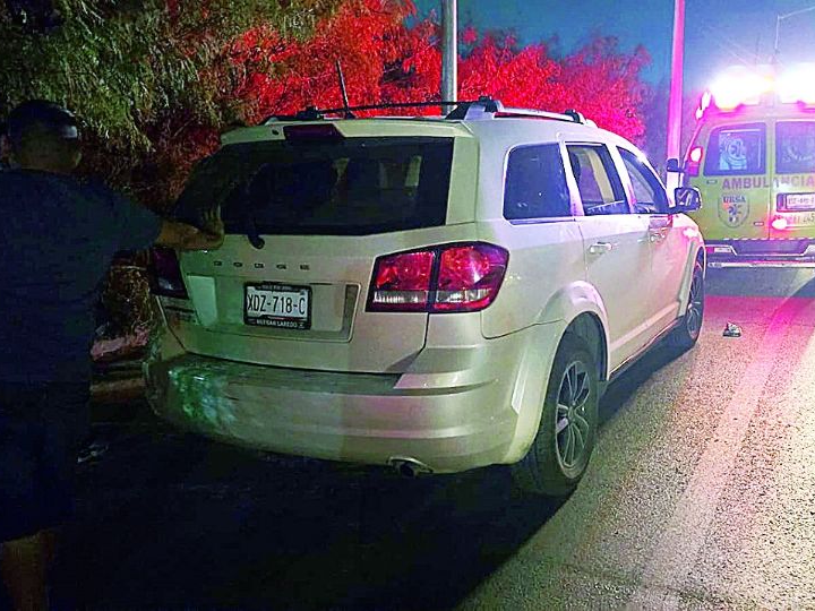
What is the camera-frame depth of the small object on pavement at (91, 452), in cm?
448.2
